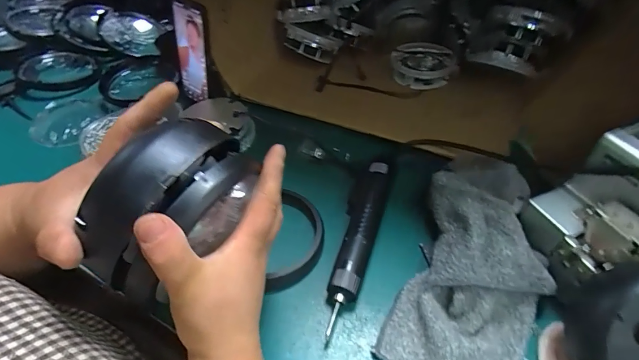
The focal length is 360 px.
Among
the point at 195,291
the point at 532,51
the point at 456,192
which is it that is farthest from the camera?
the point at 532,51

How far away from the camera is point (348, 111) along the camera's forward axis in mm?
687

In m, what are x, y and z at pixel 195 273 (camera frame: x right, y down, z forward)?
(-0.074, 0.056, 0.217)

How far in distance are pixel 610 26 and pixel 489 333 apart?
1.410 ft

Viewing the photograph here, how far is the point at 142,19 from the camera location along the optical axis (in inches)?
28.87

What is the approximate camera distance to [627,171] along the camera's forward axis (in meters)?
0.329

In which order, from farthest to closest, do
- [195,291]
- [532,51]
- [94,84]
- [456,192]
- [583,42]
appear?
[94,84] → [532,51] → [583,42] → [456,192] → [195,291]

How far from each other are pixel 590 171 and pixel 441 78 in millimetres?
352

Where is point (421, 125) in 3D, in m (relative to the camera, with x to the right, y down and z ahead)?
(0.192, -0.102, 0.681)

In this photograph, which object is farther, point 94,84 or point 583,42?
point 94,84

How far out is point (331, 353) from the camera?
13.66 inches

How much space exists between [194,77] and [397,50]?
372mm

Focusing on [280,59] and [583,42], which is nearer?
[583,42]

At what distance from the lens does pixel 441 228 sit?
412 millimetres

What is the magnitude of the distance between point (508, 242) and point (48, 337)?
384mm

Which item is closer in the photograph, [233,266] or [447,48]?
[233,266]

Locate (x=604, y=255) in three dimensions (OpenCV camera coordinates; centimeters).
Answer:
(25.2, 6.7, 32.1)

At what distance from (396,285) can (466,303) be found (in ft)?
0.251

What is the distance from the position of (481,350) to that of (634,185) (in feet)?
0.663

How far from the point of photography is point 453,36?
0.670 metres

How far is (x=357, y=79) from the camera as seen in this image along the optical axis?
660mm

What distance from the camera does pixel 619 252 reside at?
0.313 metres

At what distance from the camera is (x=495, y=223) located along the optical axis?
14.58 inches
